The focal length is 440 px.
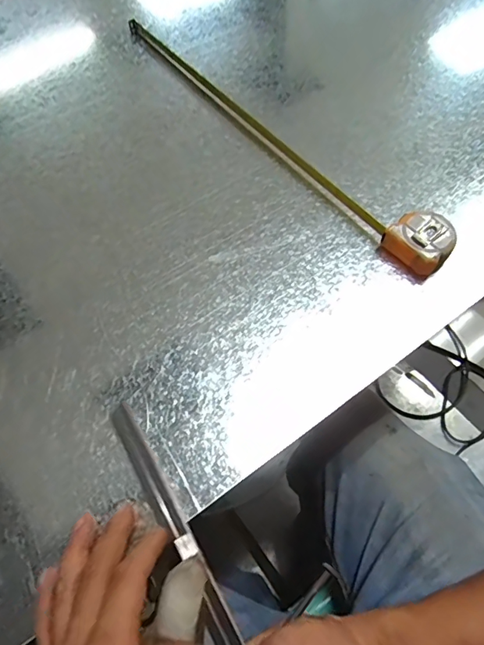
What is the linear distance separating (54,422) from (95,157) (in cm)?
31.8

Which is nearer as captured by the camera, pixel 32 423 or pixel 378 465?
pixel 32 423

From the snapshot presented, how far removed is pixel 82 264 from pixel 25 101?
28.6cm

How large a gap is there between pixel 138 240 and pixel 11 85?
1.077 ft

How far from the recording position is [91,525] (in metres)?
0.311

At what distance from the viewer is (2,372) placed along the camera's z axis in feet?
1.306

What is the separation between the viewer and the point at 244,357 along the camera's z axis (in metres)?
0.400

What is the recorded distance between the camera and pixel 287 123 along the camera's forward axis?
55.8cm

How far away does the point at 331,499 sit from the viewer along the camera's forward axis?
528 mm

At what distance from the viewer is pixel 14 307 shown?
16.85 inches

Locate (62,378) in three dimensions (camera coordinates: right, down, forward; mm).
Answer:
(-158, 50, 392)

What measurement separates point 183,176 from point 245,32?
0.300 meters

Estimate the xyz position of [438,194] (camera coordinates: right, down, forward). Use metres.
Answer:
(0.217, -0.140, 0.488)

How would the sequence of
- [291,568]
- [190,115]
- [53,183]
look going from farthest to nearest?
[291,568]
[190,115]
[53,183]

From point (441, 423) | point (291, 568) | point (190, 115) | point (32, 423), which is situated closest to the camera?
point (32, 423)

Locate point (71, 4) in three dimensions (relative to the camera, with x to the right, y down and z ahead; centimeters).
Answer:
(-26.7, -49.8, 69.4)

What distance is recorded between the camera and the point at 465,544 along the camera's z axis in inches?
17.16

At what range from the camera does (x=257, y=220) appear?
0.477 m

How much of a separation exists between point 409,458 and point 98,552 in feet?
1.177

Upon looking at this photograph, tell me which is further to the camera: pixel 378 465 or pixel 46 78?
pixel 46 78

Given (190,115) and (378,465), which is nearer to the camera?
(378,465)

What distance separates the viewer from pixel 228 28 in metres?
0.654

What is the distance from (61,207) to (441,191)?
419mm
